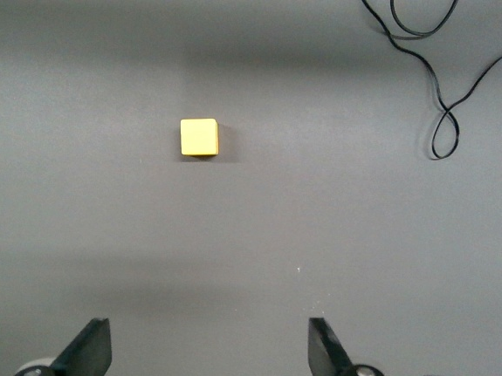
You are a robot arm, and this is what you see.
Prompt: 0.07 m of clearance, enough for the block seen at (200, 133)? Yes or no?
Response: Yes.

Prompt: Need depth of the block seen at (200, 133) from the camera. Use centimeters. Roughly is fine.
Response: 48 cm.

